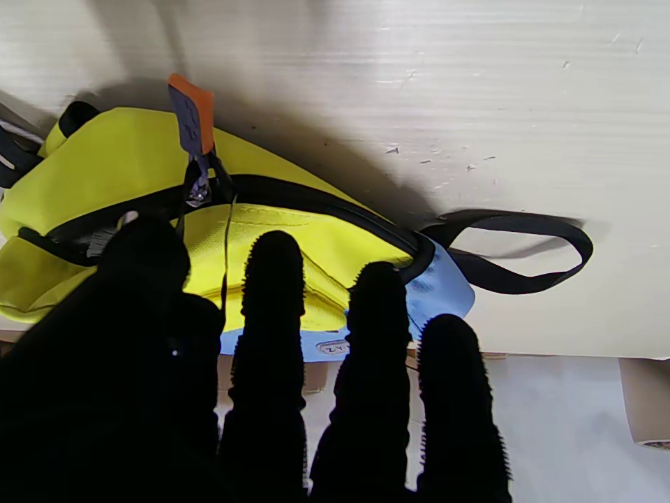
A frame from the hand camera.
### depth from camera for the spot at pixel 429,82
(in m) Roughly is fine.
0.19m.

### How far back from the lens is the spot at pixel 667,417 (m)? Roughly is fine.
0.72m.

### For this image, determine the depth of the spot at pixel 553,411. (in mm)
734mm.

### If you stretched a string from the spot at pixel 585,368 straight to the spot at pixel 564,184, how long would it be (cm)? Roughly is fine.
65cm.

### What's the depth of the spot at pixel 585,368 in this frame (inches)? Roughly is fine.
30in.

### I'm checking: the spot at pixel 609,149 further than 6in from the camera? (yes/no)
Yes.

